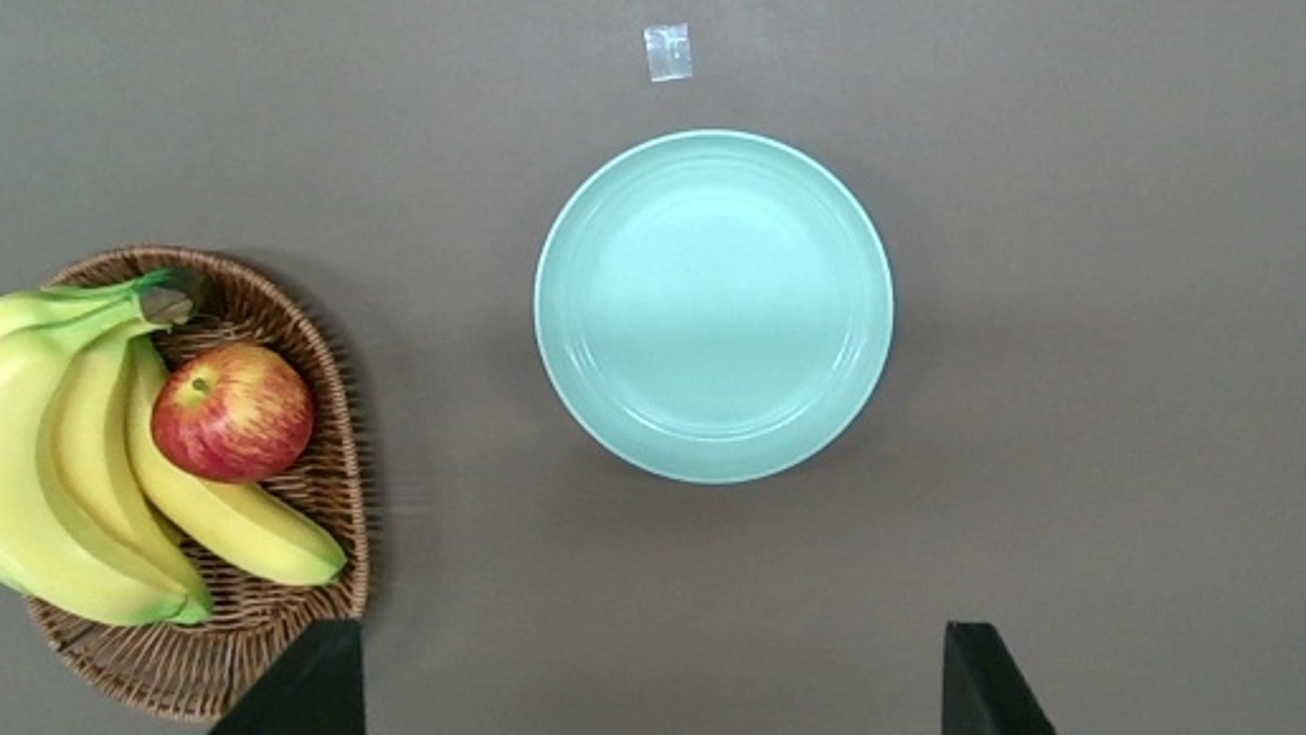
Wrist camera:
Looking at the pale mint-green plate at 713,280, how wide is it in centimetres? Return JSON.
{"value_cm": 19.6}

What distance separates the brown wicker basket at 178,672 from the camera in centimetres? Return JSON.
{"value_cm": 57.9}

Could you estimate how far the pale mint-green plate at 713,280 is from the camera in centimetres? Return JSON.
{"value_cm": 55.8}

